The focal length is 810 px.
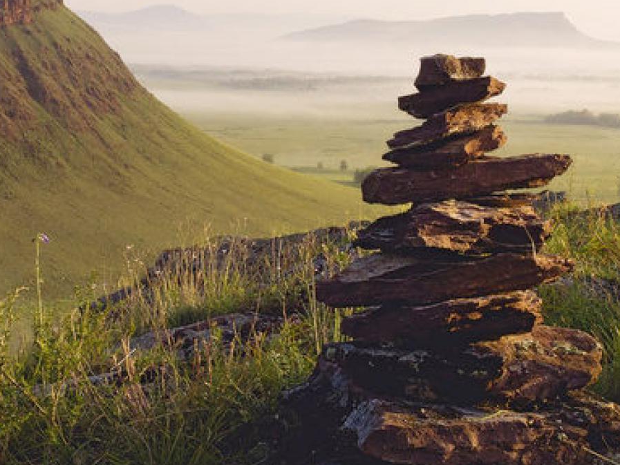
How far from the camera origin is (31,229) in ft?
230

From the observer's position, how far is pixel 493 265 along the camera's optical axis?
4.73m

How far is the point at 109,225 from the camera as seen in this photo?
241ft

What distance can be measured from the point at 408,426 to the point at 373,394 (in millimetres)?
478

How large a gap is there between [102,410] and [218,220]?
72.8 m

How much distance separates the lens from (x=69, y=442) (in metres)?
4.54

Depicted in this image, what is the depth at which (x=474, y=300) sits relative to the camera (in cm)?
465

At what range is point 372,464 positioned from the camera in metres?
4.38

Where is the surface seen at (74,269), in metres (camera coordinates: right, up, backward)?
(-19.17, -3.07, -63.96)

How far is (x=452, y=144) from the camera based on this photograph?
16.2ft

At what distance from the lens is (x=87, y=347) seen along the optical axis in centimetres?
556

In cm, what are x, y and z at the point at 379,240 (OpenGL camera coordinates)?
(40, -5, -491)

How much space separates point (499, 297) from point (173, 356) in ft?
7.15

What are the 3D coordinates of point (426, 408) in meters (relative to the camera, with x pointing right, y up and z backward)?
(0.60, -0.93, -4.39)

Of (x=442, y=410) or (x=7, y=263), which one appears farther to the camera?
(x=7, y=263)

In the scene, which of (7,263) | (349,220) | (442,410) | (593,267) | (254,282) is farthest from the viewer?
(7,263)

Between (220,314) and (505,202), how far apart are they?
3.51 metres

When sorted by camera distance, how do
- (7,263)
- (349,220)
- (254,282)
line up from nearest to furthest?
(254,282)
(349,220)
(7,263)

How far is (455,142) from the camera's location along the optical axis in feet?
16.2

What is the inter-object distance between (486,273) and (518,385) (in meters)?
0.64

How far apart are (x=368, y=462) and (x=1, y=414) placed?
2.13m

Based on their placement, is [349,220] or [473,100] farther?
[349,220]

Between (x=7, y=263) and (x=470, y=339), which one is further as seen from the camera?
(x=7, y=263)
